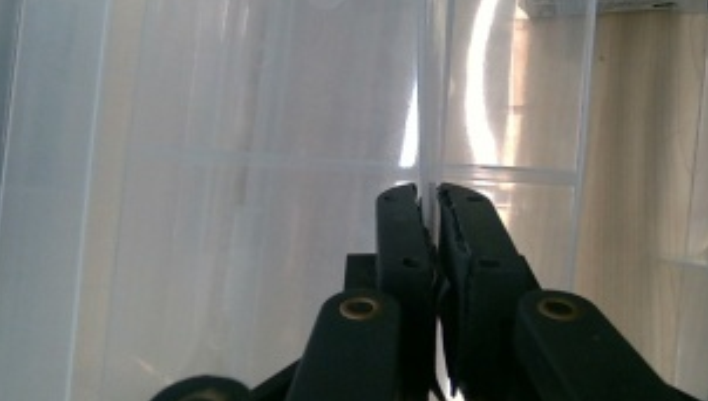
From this vantage point, how far off is the spot at pixel x=608, y=287?
A) 25 cm B) 39 cm
-> A
How far back from the lens is the spot at pixel x=652, y=167?
A) 172 cm B) 47 cm C) 25 cm D) 90 cm
-> C
What distance separates the spot at pixel x=690, y=277 from the camera?
A) 24 cm B) 13 cm
-> A
Checking: how far is the spot at pixel x=598, y=254 from my camera right now?
A) 6 cm B) 16 cm C) 10 cm D) 25 cm
-> D
Need the closer of the spot at pixel x=610, y=170 and the spot at pixel x=584, y=334 to the camera.
A) the spot at pixel x=584, y=334 B) the spot at pixel x=610, y=170
-> A
Distance of the spot at pixel x=678, y=188 from the lens?
A) 24 cm B) 14 cm
-> A
what is distance between the spot at pixel x=690, y=277 and the spot at pixel x=598, y=254
A) 4 cm B) 9 cm
-> A
So how far is the spot at pixel x=584, y=334 from the spot at pixel x=652, y=167?
A) 15 cm B) 10 cm C) 22 cm
-> C
